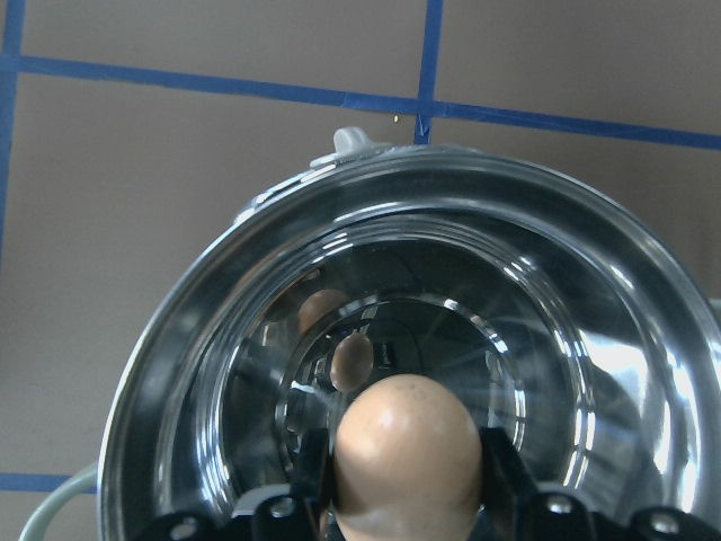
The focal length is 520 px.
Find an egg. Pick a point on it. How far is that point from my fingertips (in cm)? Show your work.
Where the fingertips would meet: pixel (403, 459), depth ≈ 16.0 cm
Egg: pixel (407, 451), depth ≈ 13.6 cm
Ahead = object depth − fingertip depth = 13.6 − 16.0 = -2.4 cm
Right of the fingertips ≈ -0.1 cm
Down from the fingertips ≈ -1.1 cm
Distance = √(ahead² + right² + down²) = √((-2.4)² + (-0.1)² + (-1.1)²) = 2.6 cm
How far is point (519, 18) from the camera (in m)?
0.330
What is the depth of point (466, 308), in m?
0.278
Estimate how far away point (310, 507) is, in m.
0.115
